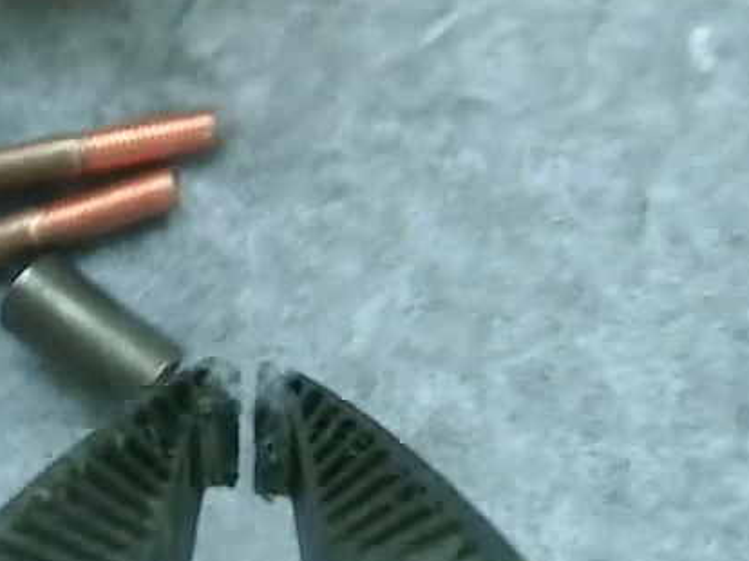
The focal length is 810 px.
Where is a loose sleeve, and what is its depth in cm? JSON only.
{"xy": [85, 330], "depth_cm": 16.2}
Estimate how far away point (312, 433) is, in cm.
11.0
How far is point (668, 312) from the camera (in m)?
0.165
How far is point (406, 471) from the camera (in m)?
0.101
